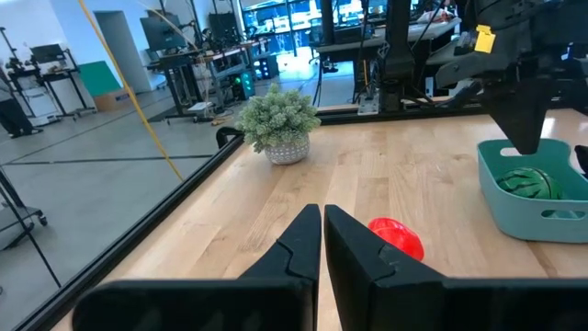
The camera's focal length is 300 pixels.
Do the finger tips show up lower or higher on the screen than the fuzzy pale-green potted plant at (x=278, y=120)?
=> Lower
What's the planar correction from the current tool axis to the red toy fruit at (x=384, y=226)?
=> Right by 3.2 in; down by 4.2 in
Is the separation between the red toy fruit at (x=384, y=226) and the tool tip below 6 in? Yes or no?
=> No
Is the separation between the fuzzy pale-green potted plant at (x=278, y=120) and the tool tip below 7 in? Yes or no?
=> No
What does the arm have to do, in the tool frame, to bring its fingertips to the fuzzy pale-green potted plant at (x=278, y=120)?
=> Left by 1.7 in; down by 1.7 in; forward by 16.4 in
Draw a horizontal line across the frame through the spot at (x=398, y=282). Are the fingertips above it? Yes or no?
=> Yes
